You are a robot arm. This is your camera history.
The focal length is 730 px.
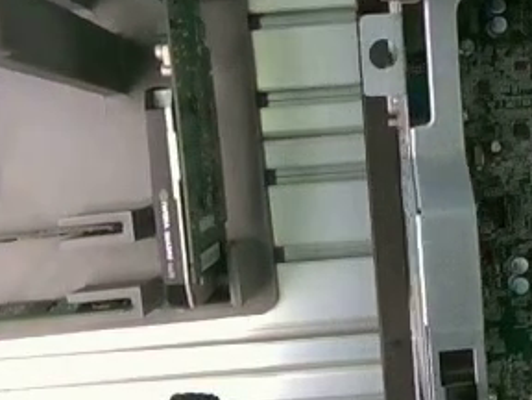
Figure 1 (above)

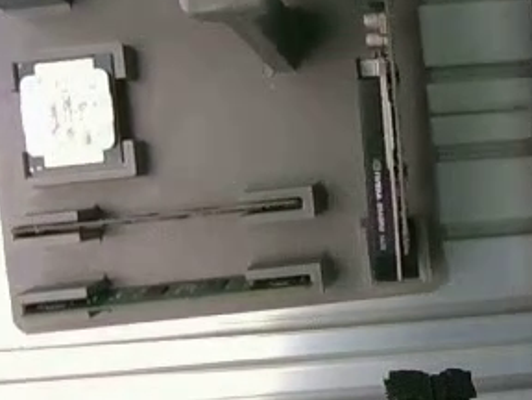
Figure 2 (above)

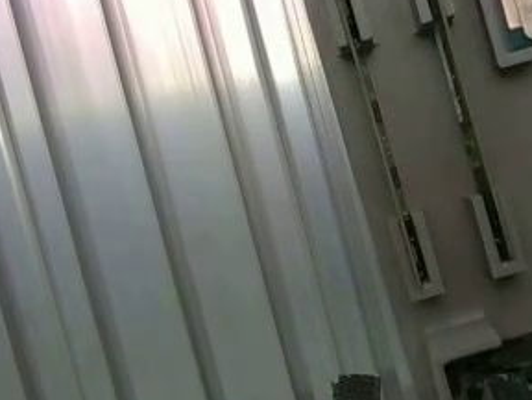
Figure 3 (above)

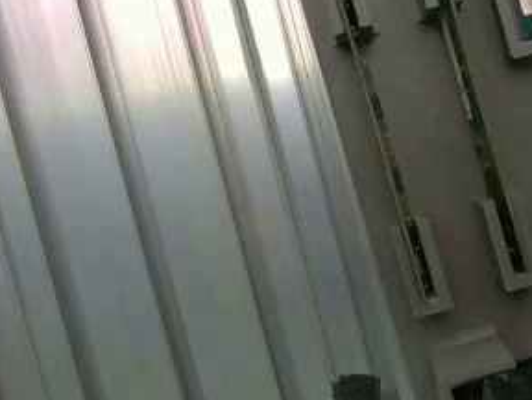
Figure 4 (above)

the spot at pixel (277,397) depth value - 30.9 cm.
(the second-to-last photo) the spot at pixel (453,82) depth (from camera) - 30.3 cm.
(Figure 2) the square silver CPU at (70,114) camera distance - 36.4 cm.
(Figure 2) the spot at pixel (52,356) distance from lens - 39.6 cm.
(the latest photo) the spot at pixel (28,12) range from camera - 31.7 cm.
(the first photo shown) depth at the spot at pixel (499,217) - 33.6 cm.
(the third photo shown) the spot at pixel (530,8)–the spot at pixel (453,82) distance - 4.5 cm.
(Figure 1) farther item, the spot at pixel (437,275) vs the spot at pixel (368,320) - The spot at pixel (368,320).
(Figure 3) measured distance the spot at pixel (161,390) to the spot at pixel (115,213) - 8.3 cm.
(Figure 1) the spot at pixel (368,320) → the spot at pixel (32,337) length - 17.3 cm.
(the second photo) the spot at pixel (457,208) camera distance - 35.7 cm.
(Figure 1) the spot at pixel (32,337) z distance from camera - 40.1 cm.
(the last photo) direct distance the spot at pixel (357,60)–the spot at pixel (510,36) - 6.2 cm.
